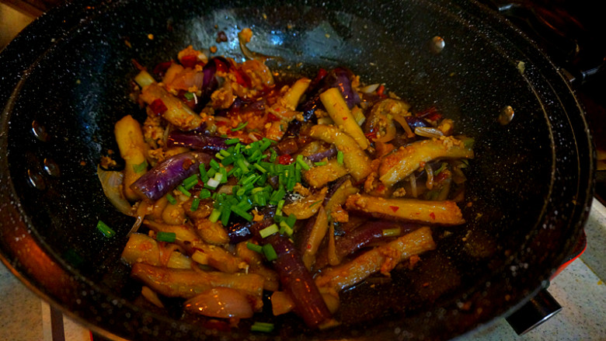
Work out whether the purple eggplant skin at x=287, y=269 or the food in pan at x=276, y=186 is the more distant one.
food in pan

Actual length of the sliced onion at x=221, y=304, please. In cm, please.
3.3

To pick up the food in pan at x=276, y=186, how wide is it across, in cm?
22.3

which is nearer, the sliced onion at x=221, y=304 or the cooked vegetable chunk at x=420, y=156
sliced onion

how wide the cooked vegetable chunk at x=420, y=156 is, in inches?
0.6

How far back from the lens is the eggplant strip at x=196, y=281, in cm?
22.6

